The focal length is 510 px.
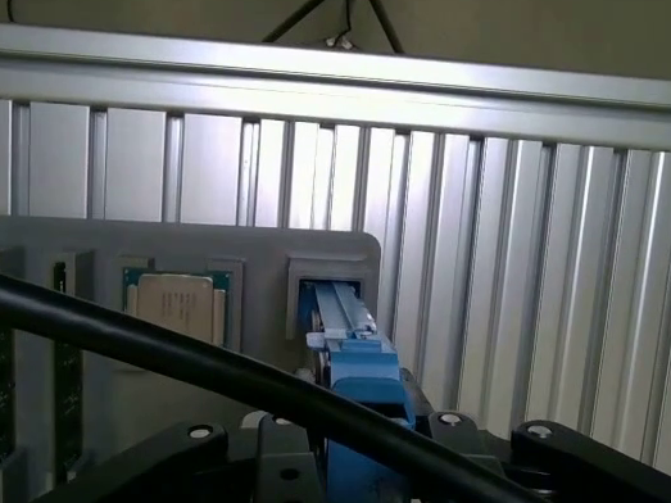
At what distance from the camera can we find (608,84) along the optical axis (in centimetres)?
27.5

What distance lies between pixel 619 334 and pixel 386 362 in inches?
8.98

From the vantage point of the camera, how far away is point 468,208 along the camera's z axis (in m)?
0.277

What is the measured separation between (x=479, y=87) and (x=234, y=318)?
6.90 inches

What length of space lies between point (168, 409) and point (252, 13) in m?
1.009

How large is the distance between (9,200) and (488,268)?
0.256 m

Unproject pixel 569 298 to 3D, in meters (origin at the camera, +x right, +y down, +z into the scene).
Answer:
(0.130, 0.026, 0.285)

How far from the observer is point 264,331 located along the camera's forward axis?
0.258 m

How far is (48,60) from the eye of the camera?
0.820 feet

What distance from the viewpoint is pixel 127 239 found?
25.0 centimetres

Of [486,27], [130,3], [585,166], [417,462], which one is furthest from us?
[486,27]

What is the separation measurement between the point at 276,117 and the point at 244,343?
118 millimetres

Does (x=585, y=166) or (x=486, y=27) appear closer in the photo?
(x=585, y=166)

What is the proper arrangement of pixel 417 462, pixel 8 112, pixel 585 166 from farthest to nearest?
1. pixel 585 166
2. pixel 8 112
3. pixel 417 462

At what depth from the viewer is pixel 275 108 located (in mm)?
262

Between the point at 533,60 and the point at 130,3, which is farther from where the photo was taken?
the point at 533,60

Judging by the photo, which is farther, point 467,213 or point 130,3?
point 130,3

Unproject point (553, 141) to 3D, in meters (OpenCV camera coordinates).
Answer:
(0.118, -0.059, 0.276)

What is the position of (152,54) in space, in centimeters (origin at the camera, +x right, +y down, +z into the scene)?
(-9.3, -10.0, 25.2)

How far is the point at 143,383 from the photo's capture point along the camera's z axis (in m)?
0.255

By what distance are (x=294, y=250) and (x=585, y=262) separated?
0.162 metres

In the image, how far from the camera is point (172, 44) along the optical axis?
253 millimetres

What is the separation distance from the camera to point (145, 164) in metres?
0.258
